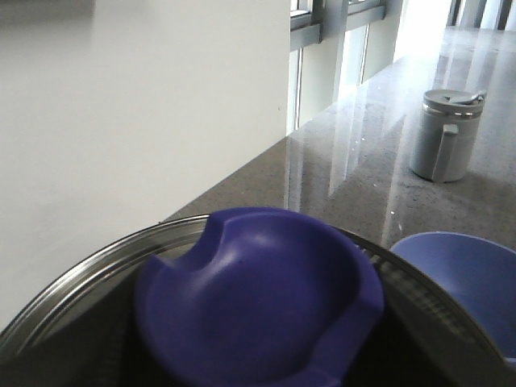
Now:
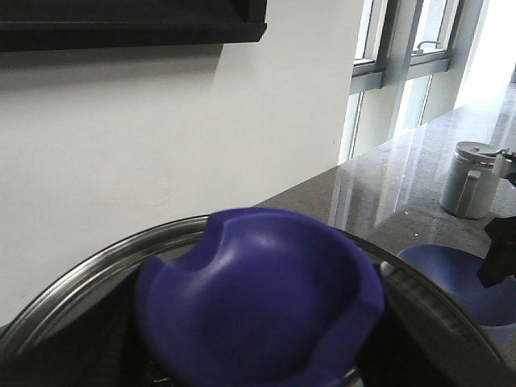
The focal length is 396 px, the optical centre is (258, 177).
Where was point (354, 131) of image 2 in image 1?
[297, 94]
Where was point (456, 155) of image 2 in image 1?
[425, 107]
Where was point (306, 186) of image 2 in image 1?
[253, 167]
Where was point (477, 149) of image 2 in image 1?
[448, 98]
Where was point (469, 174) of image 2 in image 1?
[445, 129]
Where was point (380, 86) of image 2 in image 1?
[319, 40]
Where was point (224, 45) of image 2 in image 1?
out of view
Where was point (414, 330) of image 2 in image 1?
on the gripper
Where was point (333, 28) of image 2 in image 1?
out of view
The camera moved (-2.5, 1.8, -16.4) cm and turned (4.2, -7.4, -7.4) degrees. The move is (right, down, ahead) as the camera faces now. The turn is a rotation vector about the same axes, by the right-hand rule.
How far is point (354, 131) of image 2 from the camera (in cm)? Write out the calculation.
Same point in image 1: (297, 94)
Lens distortion: small
With the camera's turn undone = (297, 94) rotated by (-4.2, 7.4, 7.4) degrees = (357, 131)
Disparity in x = 357 − 354 = 3 px, too small to triangulate
Depth by eye ≈ 181.0 cm
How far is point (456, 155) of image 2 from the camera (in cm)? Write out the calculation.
Same point in image 1: (425, 107)
Lens distortion: small
With the camera's turn undone = (425, 107) rotated by (-4.2, 7.4, 7.4) degrees = (494, 160)
Disparity in x = 494 − 456 = 38 px
Pixels from centre = 494 − 258 = 236 px
Depth = (focal length × move right − pixels from centre × move ahead) ÷ disparity = (396 × (-2.5) − 236 × (-16.4)) ÷ 38 = (-990 − (-3870.4)) ÷ 38 = 2880.4 ÷ 38 = 75.8 cm
